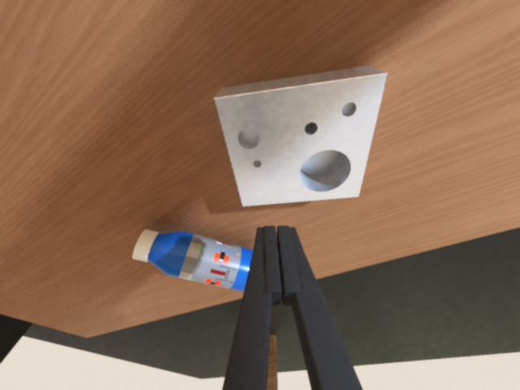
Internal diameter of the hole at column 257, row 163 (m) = 0.006
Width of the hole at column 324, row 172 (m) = 0.034
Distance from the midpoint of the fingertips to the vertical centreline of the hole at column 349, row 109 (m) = 0.068
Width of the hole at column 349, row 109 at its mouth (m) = 0.008
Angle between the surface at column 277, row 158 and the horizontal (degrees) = 0
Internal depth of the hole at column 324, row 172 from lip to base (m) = 0.024
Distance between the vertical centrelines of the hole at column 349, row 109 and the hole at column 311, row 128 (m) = 0.022
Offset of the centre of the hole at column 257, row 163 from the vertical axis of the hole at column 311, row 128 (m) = 0.040
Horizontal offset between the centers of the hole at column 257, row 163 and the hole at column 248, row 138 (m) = 0.018
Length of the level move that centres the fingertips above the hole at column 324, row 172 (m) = 0.037
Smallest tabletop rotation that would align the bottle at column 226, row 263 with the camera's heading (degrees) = 69
